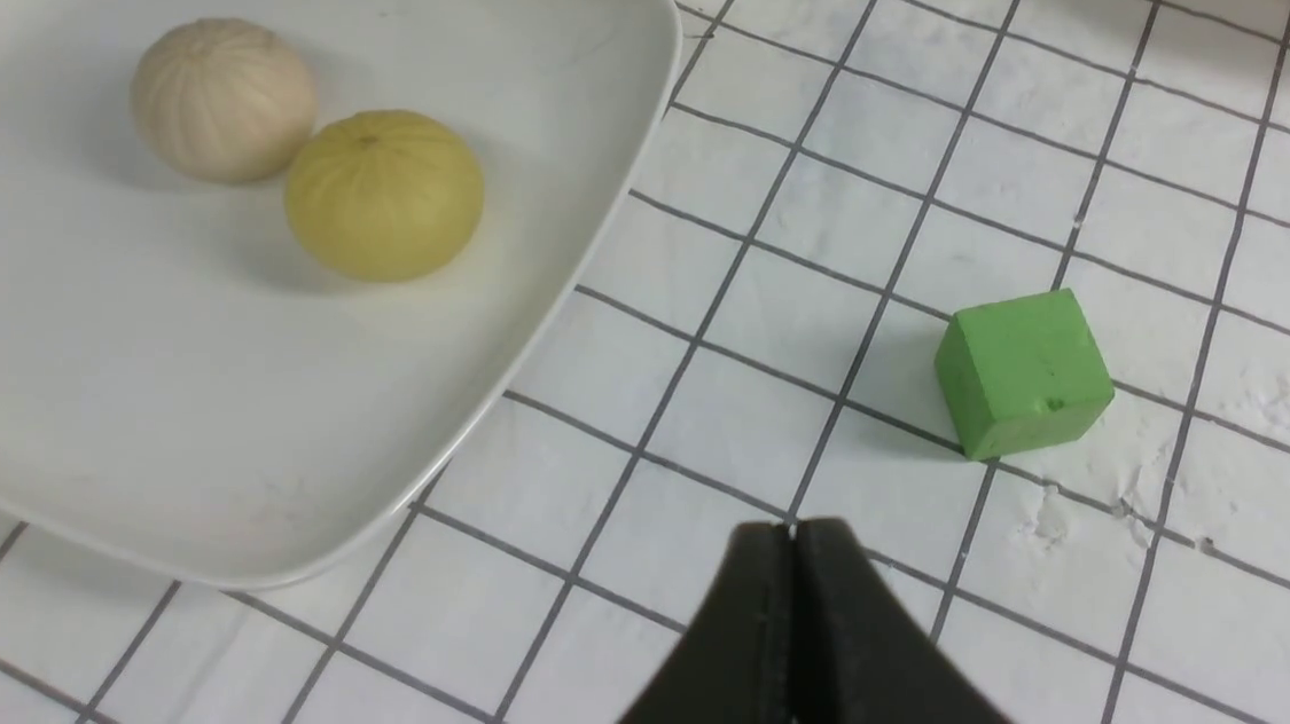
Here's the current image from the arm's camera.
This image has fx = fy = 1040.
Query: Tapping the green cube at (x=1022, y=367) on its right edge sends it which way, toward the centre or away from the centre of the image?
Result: toward the centre
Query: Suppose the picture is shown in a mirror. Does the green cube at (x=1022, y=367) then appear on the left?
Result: yes
